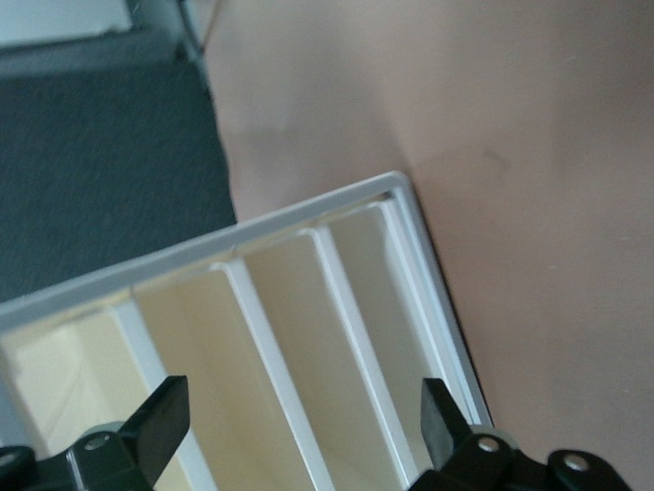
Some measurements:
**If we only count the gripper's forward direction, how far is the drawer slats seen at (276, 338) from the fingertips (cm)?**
10.8cm

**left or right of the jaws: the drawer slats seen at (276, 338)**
left

